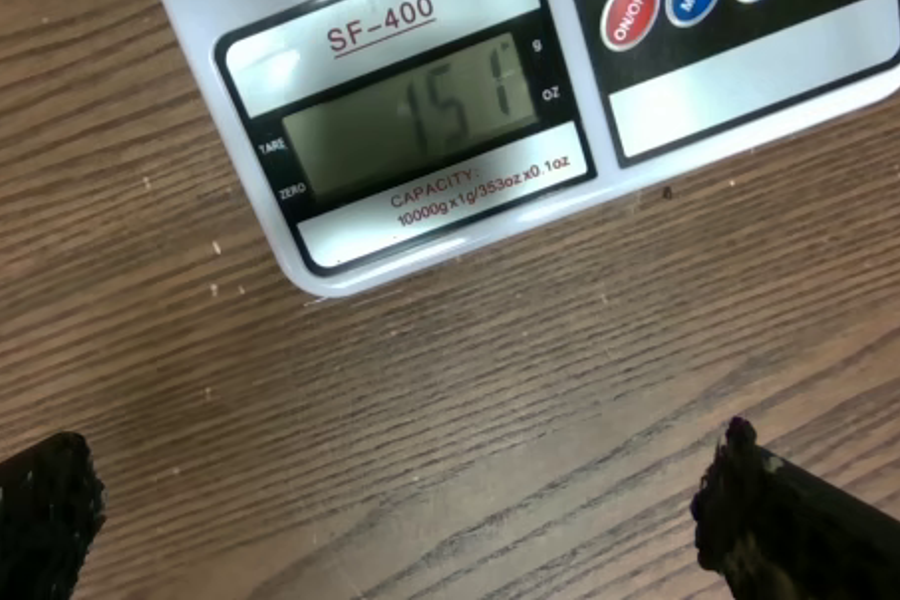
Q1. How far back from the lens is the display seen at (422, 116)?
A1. 13.8 centimetres

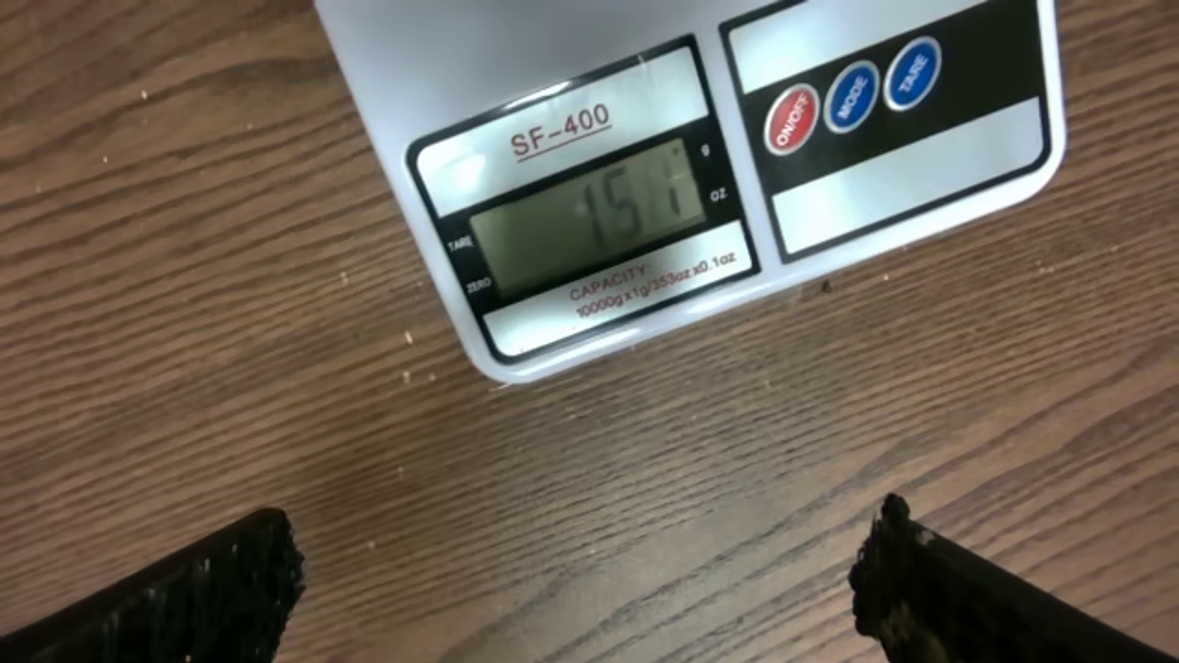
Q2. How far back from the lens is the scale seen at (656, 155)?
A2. 13.5 centimetres

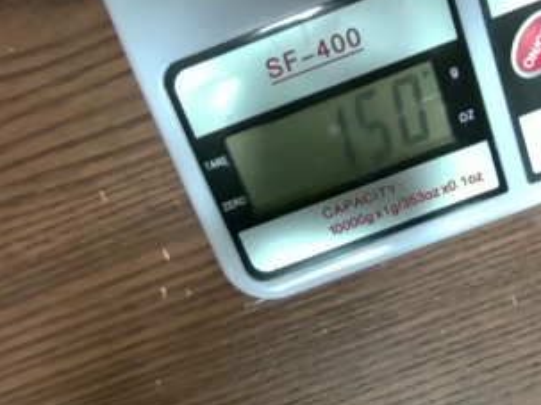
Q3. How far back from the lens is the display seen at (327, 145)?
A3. 13.8 centimetres

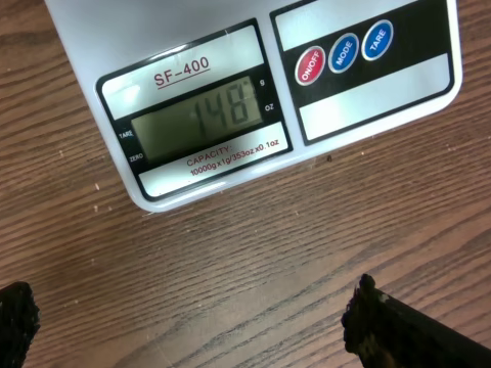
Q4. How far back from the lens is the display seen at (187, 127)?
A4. 13.9 centimetres

